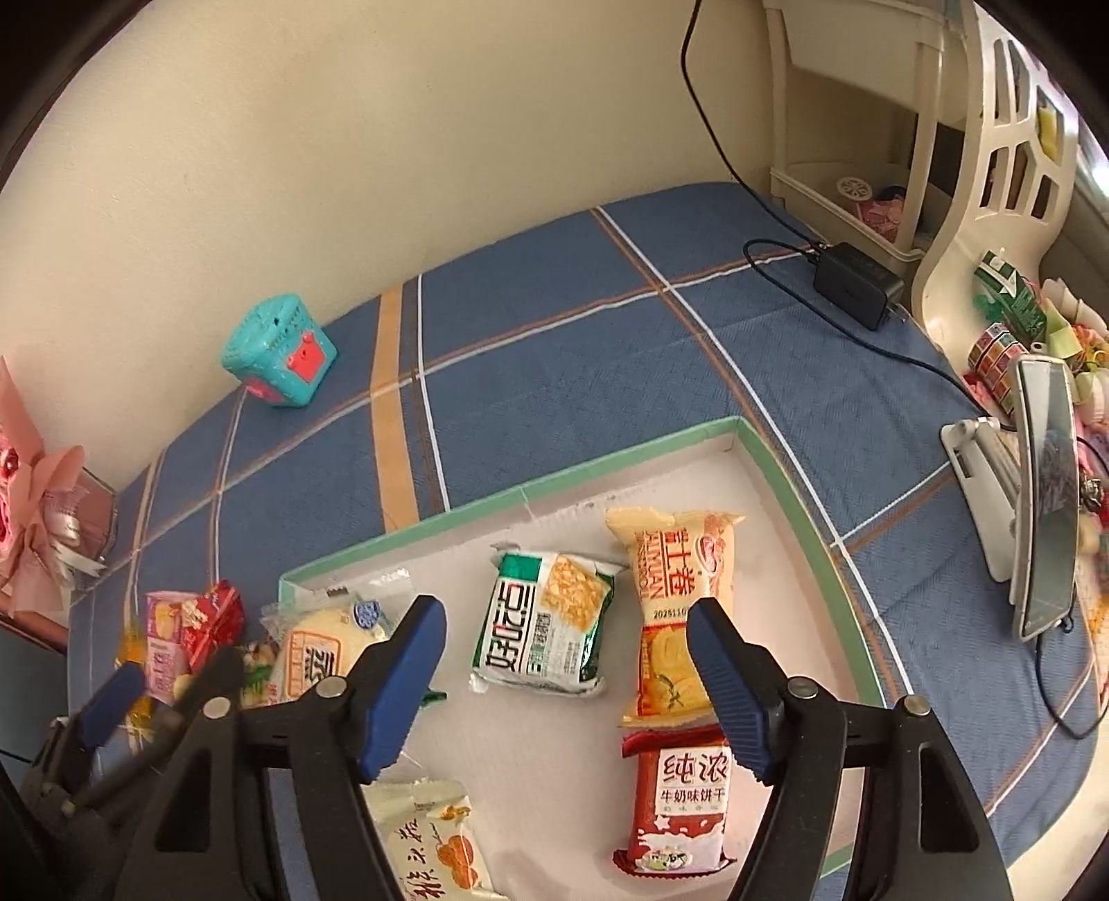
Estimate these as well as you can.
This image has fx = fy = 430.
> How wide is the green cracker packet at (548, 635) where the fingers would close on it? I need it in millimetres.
53 millimetres
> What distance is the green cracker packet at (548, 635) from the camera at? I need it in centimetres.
18.2 centimetres
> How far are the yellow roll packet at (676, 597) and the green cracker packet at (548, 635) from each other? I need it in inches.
2.3 inches
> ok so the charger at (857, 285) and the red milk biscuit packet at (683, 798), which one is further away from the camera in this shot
the charger
